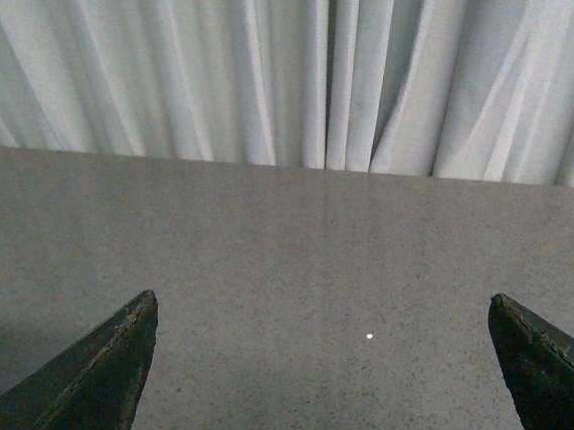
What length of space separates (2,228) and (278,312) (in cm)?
42.8

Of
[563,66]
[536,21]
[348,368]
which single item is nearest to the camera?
[348,368]

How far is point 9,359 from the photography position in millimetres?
380

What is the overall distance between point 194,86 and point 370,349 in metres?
0.51

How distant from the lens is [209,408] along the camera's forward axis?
331 millimetres

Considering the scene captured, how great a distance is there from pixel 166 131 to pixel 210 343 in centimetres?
47.9

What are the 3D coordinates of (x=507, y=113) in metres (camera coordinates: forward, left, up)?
(0.554, -0.309, 0.143)

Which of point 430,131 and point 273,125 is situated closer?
point 430,131

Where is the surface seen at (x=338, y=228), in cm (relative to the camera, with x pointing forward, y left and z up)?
(54.7, -7.0, -1.9)

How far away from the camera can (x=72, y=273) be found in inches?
18.90

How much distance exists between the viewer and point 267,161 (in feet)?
2.35

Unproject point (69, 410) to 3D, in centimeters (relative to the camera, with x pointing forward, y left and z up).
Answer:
(6.6, 3.6, -3.2)

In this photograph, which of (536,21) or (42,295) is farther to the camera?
(536,21)

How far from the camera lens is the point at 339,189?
636 mm

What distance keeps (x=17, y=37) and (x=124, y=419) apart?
0.79 meters

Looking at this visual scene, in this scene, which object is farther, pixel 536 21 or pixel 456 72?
pixel 456 72

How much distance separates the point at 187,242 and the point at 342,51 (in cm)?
34.2

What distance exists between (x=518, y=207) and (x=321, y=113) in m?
0.33

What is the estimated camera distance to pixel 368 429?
1.025 ft

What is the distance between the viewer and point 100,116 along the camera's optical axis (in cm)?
75.6

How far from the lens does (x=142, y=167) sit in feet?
2.40

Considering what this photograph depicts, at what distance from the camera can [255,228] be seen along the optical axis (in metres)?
0.55

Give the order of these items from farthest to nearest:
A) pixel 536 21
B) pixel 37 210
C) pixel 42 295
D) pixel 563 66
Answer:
pixel 37 210
pixel 563 66
pixel 536 21
pixel 42 295
